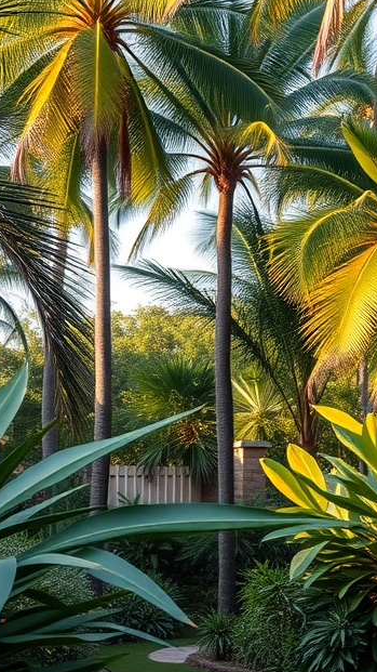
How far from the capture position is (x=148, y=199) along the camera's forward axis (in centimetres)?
1603

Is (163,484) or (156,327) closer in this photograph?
(163,484)

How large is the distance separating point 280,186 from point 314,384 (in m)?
3.30

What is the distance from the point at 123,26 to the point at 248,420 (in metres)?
13.5

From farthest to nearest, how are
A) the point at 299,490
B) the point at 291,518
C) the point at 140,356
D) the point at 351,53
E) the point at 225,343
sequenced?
the point at 140,356, the point at 351,53, the point at 225,343, the point at 299,490, the point at 291,518

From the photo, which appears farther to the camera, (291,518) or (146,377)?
(146,377)

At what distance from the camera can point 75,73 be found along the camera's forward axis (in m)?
13.1

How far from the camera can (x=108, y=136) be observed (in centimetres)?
1383

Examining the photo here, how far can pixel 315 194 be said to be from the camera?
1652 centimetres

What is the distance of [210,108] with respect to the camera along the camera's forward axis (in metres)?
14.7

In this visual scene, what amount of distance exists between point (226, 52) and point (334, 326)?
463 cm

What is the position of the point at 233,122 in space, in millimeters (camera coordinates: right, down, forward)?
(677, -3187, 15167)

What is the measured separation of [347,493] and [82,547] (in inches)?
255

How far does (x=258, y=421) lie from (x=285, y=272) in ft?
35.1

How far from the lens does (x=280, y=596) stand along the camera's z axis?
10734 millimetres

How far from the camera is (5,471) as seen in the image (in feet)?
12.5

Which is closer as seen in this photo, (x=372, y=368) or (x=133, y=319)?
(x=372, y=368)

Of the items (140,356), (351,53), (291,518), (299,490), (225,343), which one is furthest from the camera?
(140,356)

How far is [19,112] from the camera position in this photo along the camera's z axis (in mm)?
14844

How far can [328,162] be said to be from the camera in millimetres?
16866

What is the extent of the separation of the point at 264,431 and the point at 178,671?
14.1 m

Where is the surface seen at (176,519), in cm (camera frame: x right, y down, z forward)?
(-4, 64, 363)

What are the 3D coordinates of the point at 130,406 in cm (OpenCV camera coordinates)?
(-116, 140, 2064)
